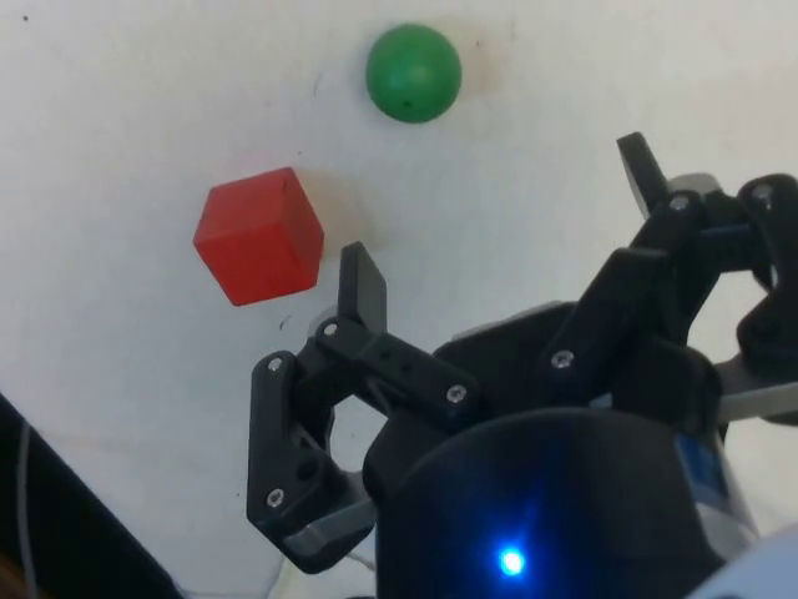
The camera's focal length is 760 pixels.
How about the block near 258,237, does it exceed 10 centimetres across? No.
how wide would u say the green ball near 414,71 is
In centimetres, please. Around 4.2 centimetres, I'd say.
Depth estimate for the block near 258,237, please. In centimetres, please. Its depth is about 38.4 centimetres.
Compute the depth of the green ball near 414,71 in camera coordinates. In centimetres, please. The depth is 33.4 centimetres.
